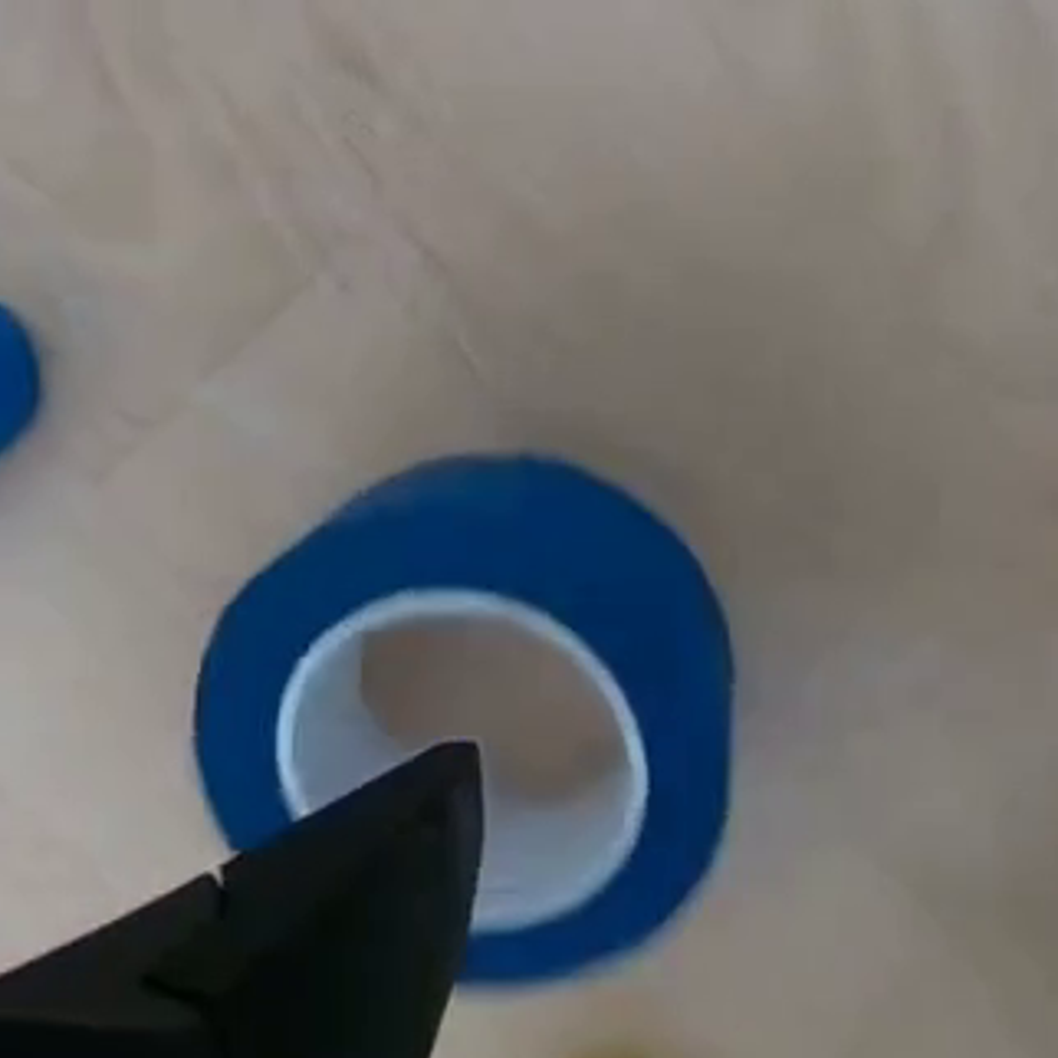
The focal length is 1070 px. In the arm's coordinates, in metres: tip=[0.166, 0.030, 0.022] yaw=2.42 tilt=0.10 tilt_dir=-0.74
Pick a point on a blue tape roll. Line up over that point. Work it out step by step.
Blue tape roll: at (675, 685)
Where the gripper would land: (783, 654)
Offset right in the image ≈ -0.012 m
Offset up in the image ≈ 0.004 m
Image right, in the arm's axes = (cos(yaw), sin(yaw)) = (cos(2.42), sin(2.42)) = (-0.751, 0.661)
Image up, in the arm's axes = (-sin(yaw), cos(yaw)) = (-0.661, -0.751)
Move = offset right · image right + offset up · image up = -0.012 · (-0.751, 0.661) + 0.004 · (-0.661, -0.751) = (0.006, -0.011) m
New position = tip + move = (0.166, 0.030) + (0.006, -0.011) = (0.172, 0.019) m
Distance to move = √(0.006² + (-0.011)²) = 0.013 m
Lined up to begin with (within 0.02 m)? 0.013 < 0.02, so yes
